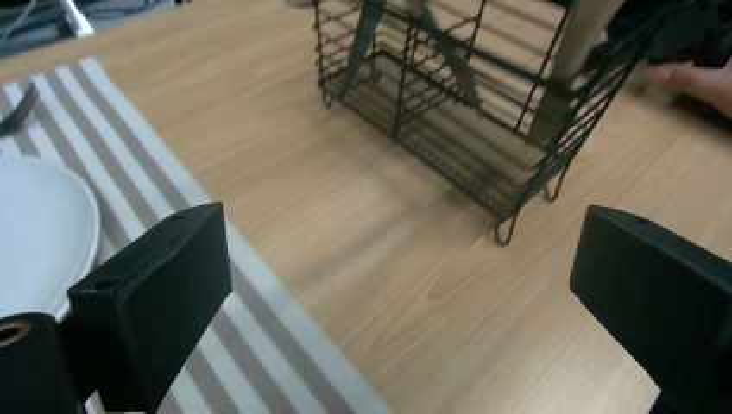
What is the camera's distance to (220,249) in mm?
89

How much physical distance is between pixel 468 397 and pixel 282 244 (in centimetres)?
15.1

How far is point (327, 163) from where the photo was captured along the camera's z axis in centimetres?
31.0

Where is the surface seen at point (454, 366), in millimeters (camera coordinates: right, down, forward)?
(51, 92, 217)

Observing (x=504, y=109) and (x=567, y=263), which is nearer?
(x=567, y=263)

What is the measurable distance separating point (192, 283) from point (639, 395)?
0.813ft

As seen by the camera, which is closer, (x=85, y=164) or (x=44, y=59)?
(x=85, y=164)

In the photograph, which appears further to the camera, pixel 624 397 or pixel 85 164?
pixel 85 164

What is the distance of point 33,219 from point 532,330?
34.5 centimetres

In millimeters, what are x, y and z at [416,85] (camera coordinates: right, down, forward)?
(51, -122, 374)

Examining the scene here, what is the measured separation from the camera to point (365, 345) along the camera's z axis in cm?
22.3

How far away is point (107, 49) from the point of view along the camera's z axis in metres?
0.405

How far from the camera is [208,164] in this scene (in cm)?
30.6

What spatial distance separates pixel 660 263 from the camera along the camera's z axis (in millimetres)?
71

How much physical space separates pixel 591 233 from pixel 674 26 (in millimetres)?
364

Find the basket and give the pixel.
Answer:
(466, 95)

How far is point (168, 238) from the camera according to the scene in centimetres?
7.4

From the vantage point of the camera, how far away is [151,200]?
0.282m
